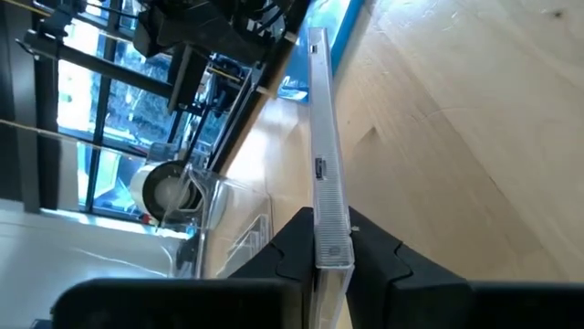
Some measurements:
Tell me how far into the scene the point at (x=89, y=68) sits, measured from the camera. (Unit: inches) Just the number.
34.3
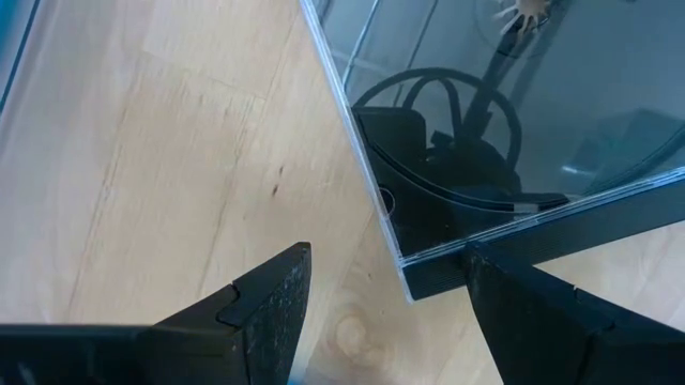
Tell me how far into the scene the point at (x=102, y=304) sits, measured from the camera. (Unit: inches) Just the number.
5.1
